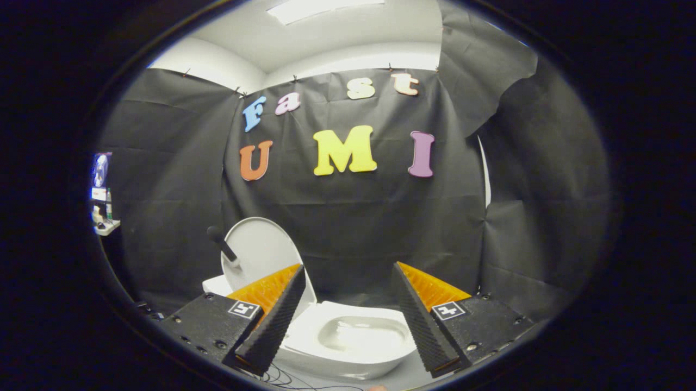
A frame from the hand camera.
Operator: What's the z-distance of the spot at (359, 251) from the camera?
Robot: 105.3 cm
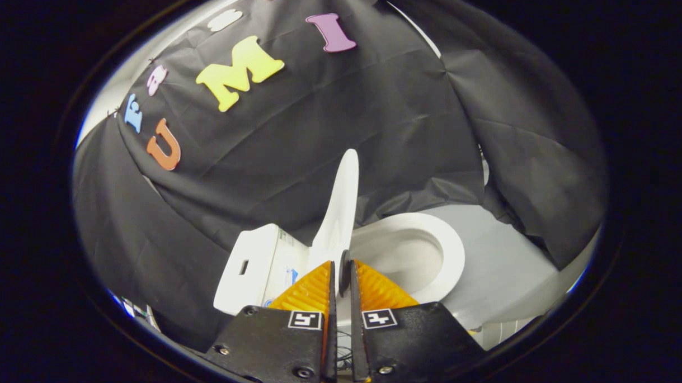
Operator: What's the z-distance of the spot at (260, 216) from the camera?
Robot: 113.9 cm
